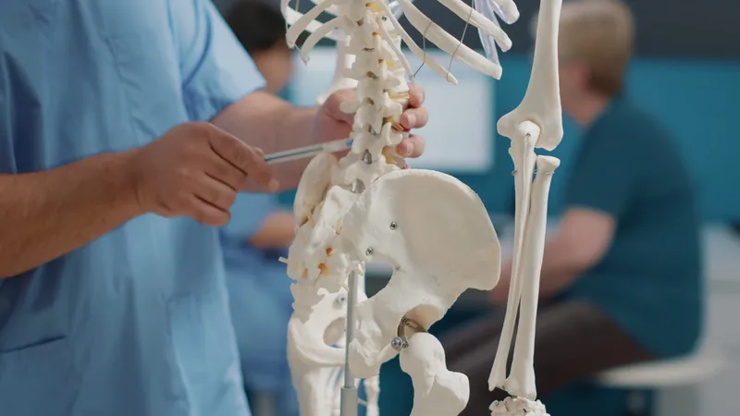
<question>In this picture, how far from the camera is the metal pointer stick?</question>
<answer>4.5 feet</answer>
<question>what depth is the pelvis bone @ (416, 254) at</question>
<answer>4.3 feet</answer>
<question>Which one is less deep in the scene, the point at (433, 229) or the point at (194, 34)?</question>
<answer>the point at (433, 229)</answer>
